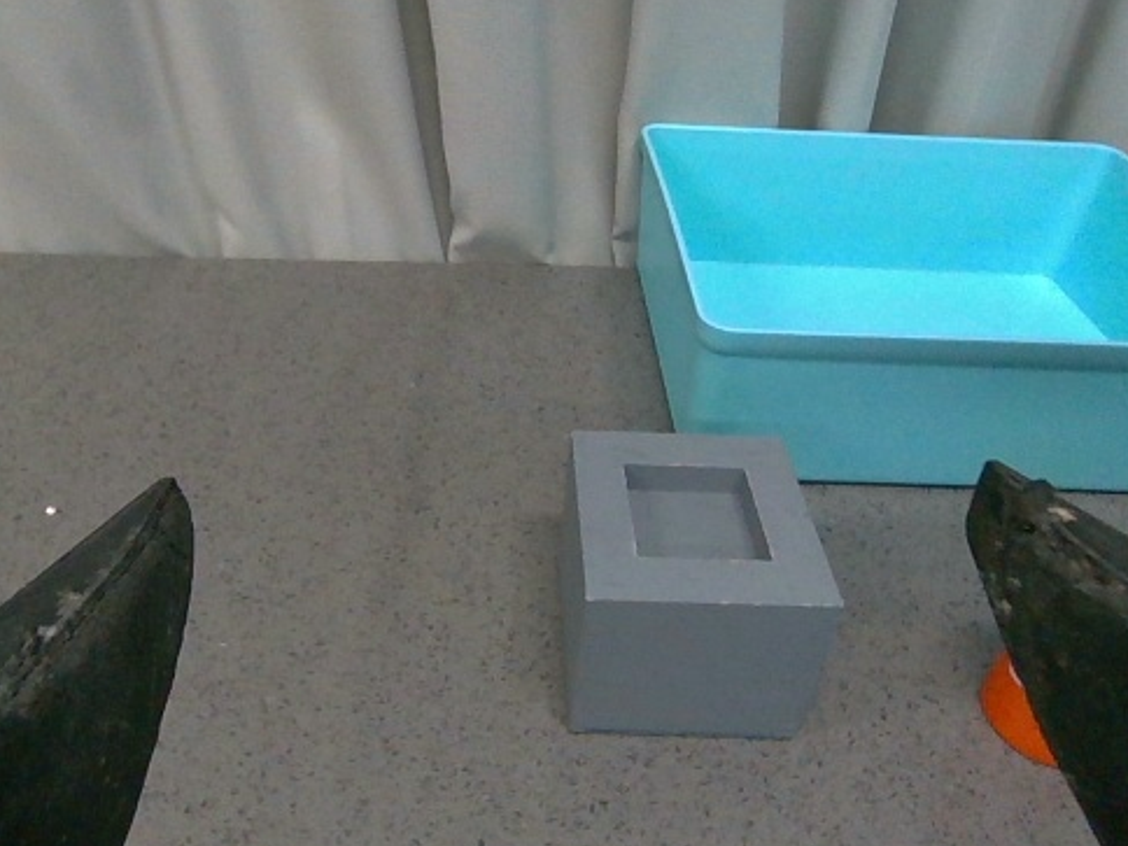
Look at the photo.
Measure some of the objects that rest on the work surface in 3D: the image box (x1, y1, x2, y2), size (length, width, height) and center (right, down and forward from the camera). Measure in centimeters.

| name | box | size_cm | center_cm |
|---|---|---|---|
| gray square block | [559, 433, 844, 736] | [9.5, 8.8, 8.1] | [4.5, 6.7, 39.3] |

